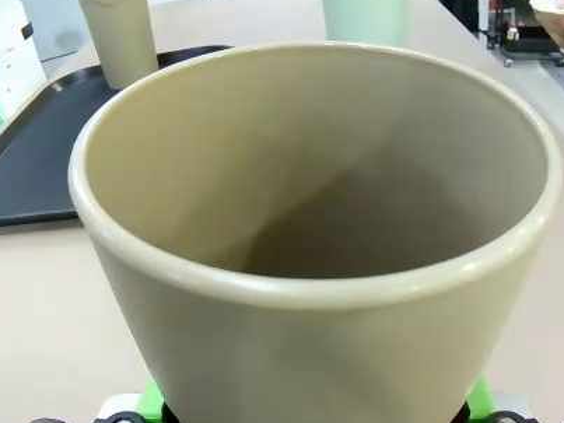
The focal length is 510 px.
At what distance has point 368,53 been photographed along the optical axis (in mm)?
111

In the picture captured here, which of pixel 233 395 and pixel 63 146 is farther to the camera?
pixel 63 146

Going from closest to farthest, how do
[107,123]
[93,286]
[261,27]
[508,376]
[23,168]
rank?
[107,123] → [508,376] → [93,286] → [23,168] → [261,27]

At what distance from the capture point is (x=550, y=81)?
237.5 centimetres

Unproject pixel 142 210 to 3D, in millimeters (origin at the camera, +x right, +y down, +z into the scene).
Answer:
(-30, 0, 107)

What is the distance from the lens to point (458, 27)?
60.5 cm

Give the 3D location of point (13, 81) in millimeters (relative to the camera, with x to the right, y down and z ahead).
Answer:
(-493, -234, 821)

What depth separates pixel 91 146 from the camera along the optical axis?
0.287ft

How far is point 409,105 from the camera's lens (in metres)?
0.111

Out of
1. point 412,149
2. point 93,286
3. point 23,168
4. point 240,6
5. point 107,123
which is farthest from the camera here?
point 240,6

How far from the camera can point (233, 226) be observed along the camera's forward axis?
13.2 centimetres

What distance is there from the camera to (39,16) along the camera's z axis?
380.9 cm

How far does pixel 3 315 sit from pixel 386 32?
0.363m

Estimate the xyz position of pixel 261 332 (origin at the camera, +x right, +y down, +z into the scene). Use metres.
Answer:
(-0.003, 0.015, 0.063)

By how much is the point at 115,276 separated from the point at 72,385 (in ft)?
0.681

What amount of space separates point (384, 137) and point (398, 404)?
0.066 metres

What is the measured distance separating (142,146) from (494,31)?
316.0 cm

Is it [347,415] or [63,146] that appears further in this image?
[63,146]

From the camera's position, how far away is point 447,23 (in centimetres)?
62.4

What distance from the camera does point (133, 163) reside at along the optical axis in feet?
0.336

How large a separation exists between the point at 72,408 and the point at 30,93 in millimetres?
788

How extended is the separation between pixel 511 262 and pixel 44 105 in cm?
62.2

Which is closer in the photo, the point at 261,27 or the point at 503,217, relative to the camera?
the point at 503,217
